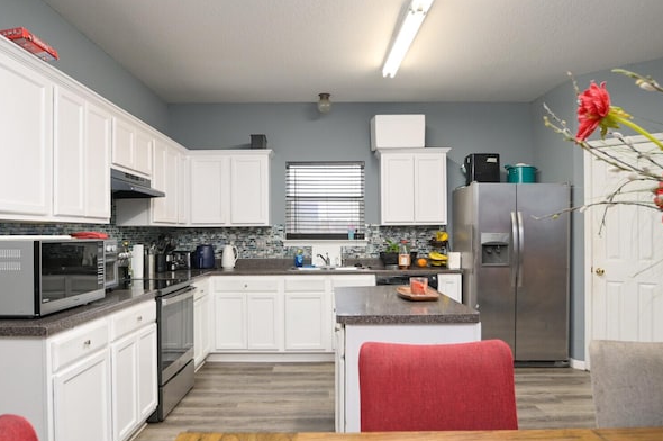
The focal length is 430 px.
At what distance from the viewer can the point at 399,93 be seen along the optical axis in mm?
4670

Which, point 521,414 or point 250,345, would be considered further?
point 250,345

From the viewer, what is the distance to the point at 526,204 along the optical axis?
4.15 meters

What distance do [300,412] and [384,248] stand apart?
89.3 inches

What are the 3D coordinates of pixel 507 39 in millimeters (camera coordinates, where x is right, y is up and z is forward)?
(1370, 1404, 3407)

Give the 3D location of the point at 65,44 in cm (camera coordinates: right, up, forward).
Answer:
(-185, 122, 303)

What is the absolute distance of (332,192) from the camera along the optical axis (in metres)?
5.00

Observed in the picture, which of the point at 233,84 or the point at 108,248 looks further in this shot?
the point at 233,84

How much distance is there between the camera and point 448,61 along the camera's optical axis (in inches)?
150

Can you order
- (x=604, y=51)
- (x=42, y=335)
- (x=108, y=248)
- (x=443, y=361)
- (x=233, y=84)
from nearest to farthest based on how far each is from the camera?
(x=443, y=361), (x=42, y=335), (x=108, y=248), (x=604, y=51), (x=233, y=84)

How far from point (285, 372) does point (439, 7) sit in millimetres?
3205

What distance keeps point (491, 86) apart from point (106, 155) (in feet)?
11.9

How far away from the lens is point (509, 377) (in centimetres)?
126

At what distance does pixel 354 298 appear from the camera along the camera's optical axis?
2481 millimetres

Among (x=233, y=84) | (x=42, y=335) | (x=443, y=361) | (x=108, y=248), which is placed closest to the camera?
(x=443, y=361)

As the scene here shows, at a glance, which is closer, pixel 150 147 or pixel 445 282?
pixel 150 147

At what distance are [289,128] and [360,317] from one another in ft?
11.0

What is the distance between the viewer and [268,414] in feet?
9.93

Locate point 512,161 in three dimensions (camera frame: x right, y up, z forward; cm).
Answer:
(208, 68, 499)

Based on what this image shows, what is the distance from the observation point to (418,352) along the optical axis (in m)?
1.27

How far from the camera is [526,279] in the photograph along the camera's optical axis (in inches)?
162

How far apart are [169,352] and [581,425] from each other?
286 cm

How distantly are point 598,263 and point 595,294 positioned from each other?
0.94 ft
